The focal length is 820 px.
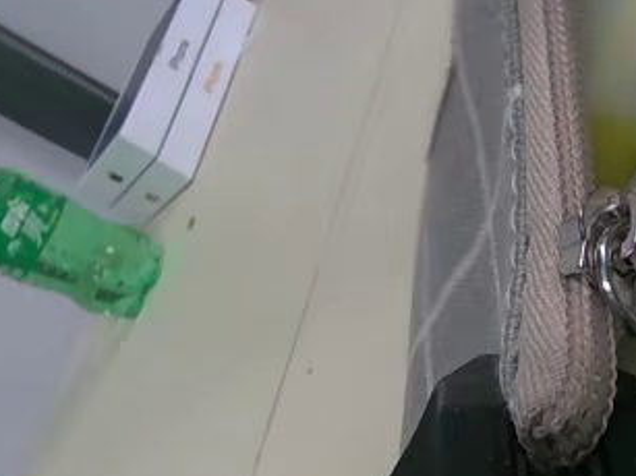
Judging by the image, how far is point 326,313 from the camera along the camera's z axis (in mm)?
304

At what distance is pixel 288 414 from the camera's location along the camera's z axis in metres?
0.292

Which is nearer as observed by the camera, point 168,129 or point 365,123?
point 365,123

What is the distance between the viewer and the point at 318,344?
29.8 cm

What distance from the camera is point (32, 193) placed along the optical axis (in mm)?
513

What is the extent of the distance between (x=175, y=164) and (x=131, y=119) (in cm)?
3.9

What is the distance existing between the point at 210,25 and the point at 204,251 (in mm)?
212

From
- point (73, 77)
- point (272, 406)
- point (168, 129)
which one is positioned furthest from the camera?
point (73, 77)

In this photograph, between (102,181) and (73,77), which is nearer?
(102,181)

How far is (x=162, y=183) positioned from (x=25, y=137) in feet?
1.469

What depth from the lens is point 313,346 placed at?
0.299m

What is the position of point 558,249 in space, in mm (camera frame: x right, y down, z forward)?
(22, 1, 72)

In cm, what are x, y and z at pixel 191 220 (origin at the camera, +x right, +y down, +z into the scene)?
(-7.6, -1.0, 53.1)

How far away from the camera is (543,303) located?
7.1 centimetres

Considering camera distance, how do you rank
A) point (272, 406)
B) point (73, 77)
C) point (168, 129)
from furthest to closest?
1. point (73, 77)
2. point (168, 129)
3. point (272, 406)

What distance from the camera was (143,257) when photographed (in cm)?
53.7

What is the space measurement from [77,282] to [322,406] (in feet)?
0.941

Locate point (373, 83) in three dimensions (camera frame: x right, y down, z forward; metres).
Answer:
(0.026, -0.068, 0.370)

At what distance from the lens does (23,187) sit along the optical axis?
0.514 m

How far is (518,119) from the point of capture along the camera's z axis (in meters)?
0.084

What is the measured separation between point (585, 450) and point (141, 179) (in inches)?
21.24

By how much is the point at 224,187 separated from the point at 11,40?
537mm
